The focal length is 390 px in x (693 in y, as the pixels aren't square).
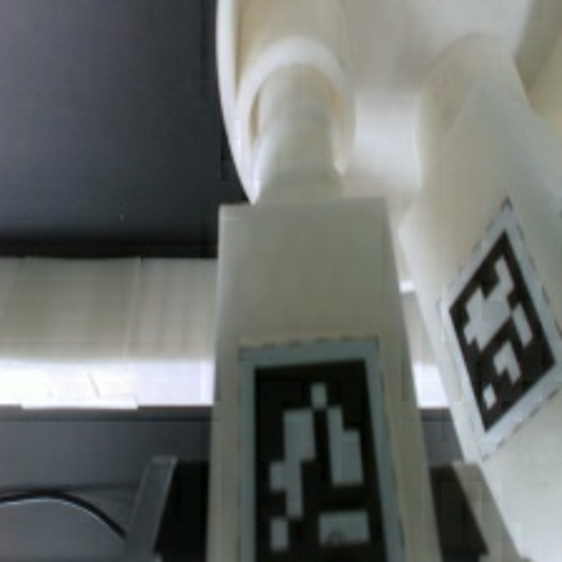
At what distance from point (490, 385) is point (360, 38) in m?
0.067

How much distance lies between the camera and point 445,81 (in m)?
0.122

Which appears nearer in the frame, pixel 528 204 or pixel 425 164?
pixel 528 204

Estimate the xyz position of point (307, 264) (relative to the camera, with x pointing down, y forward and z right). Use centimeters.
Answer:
(-0.1, 7.6, 0.4)

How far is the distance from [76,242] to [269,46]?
121 mm

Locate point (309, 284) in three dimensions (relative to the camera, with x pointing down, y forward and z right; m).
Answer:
(0.001, 0.075, 0.005)

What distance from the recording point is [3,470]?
27.5 centimetres

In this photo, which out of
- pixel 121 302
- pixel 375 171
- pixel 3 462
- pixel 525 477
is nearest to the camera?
pixel 525 477

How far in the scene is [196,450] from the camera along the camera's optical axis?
265mm

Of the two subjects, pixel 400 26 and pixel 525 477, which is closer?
pixel 525 477

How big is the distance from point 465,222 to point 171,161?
0.347ft

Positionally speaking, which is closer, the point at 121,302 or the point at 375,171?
the point at 375,171

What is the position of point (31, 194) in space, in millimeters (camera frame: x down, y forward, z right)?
(-19, 162, -103)

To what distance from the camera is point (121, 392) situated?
0.169 meters

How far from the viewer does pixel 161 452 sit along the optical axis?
26.5cm

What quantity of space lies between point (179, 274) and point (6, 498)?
220mm

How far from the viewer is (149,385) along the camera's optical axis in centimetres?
16.8

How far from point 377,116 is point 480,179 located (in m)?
0.040

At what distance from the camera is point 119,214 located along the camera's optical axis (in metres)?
0.167

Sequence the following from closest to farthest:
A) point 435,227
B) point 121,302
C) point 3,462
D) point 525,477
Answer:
point 525,477 → point 435,227 → point 121,302 → point 3,462

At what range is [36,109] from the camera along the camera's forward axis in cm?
14.3

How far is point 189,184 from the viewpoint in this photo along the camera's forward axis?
16.0 centimetres
